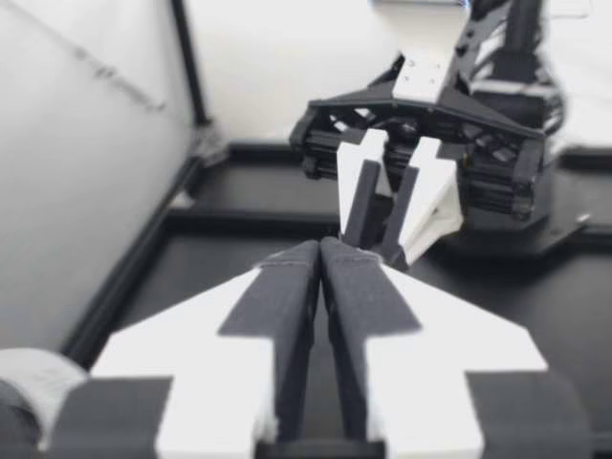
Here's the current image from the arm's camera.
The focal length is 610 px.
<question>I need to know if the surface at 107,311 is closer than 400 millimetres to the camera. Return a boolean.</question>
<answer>false</answer>
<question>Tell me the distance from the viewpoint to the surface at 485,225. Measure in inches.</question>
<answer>24.5 inches</answer>
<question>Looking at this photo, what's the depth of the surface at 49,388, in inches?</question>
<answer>8.7 inches</answer>
